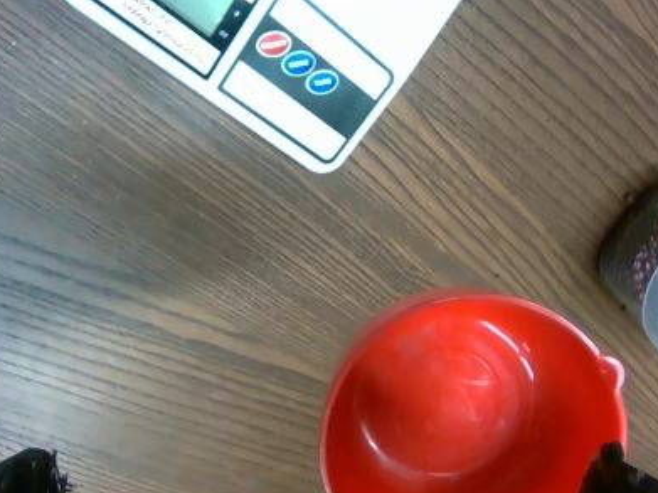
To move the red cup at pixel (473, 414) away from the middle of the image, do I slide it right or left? right
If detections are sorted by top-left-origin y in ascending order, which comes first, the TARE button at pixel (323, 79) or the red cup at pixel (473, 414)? the TARE button
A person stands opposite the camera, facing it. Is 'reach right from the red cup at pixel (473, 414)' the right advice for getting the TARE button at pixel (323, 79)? yes
